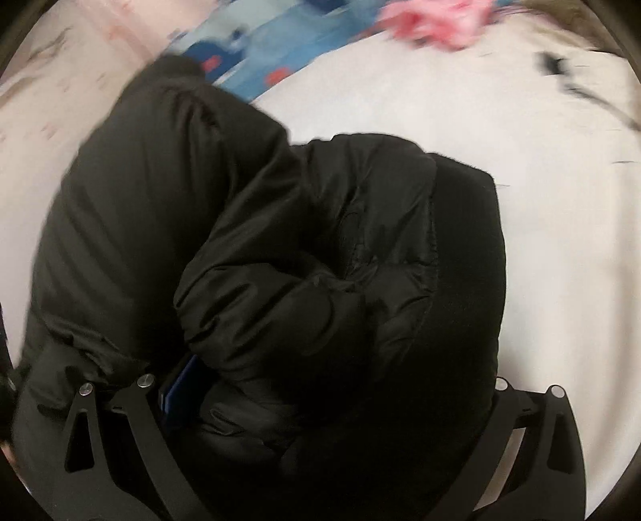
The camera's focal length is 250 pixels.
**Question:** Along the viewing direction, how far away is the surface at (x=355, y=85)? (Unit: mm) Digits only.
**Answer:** 438

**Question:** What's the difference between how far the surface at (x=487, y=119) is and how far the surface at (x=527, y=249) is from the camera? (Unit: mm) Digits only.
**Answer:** 73

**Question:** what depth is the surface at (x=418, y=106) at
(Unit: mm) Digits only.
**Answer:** 285

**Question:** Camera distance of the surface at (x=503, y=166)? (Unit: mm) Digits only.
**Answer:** 163

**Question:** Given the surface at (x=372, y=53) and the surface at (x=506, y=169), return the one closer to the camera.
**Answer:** surface at (x=506, y=169)

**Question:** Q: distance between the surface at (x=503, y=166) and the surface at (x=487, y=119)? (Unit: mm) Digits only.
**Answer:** 86

